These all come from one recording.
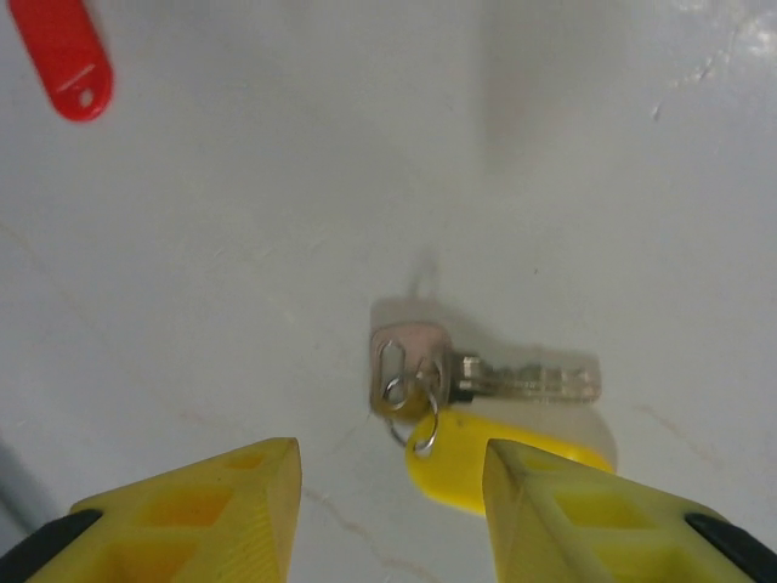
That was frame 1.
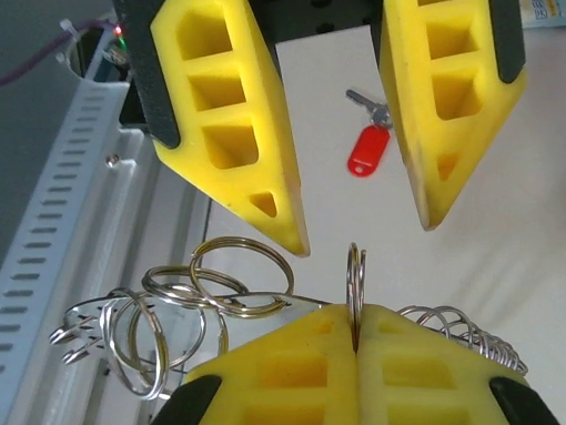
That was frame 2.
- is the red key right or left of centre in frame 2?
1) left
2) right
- 2)
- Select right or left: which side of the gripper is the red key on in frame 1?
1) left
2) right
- 1)
